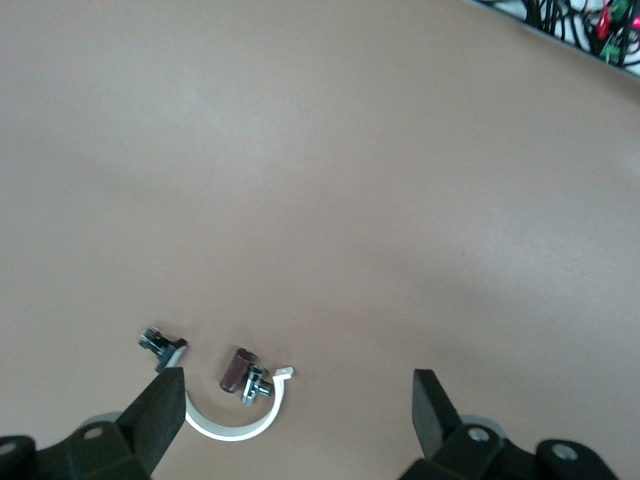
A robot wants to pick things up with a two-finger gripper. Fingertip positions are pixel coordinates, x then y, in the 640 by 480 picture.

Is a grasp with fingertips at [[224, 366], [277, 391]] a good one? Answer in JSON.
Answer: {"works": false, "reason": "blocked"}

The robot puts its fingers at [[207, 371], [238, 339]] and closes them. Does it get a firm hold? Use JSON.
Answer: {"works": false, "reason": "misses"}

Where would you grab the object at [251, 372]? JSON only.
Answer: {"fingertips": [[237, 400], [249, 347]]}

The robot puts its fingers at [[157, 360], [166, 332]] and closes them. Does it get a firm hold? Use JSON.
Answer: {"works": true}

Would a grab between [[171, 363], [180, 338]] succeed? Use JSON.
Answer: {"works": true}

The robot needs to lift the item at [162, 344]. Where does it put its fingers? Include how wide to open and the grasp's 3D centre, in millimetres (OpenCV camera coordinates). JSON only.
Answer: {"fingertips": [[144, 352], [186, 335]], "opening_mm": 73, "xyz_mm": [-239, 152, 586]}

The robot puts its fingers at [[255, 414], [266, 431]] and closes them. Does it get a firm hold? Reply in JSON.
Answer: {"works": true}

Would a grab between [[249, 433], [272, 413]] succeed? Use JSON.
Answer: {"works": false, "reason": "too_narrow"}

